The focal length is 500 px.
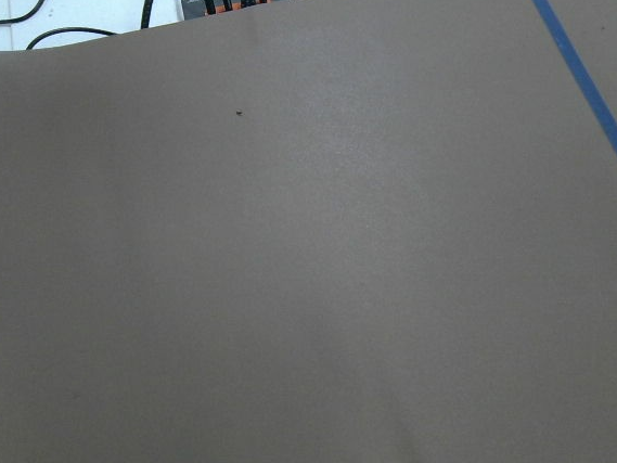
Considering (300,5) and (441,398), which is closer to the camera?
(441,398)

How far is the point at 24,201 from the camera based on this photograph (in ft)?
0.925

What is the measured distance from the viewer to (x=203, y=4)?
0.430m

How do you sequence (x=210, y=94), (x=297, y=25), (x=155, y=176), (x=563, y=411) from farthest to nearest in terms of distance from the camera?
(x=297, y=25), (x=210, y=94), (x=155, y=176), (x=563, y=411)

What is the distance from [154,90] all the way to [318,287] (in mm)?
160

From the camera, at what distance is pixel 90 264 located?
0.883 feet

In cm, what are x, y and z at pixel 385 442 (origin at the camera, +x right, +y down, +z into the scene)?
(3.6, 10.0, 23.8)

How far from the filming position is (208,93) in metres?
0.309

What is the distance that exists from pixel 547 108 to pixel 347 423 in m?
0.221

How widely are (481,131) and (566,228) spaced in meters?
0.074

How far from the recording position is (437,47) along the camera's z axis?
1.061 feet

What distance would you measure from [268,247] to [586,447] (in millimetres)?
184

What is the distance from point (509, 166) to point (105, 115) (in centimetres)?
24.2

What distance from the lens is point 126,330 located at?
25.7 centimetres

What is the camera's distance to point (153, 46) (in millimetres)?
322

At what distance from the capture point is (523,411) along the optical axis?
0.243 meters

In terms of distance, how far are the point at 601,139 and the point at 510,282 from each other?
0.113 m

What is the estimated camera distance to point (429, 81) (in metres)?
0.313

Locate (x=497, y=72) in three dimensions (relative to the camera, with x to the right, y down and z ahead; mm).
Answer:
(120, -102, 316)

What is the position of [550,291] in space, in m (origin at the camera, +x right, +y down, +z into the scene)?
(0.128, 0.032, 0.265)

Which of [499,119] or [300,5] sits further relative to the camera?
[300,5]

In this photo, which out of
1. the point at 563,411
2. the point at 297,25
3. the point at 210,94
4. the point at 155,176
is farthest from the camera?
the point at 297,25

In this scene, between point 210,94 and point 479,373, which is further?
point 210,94
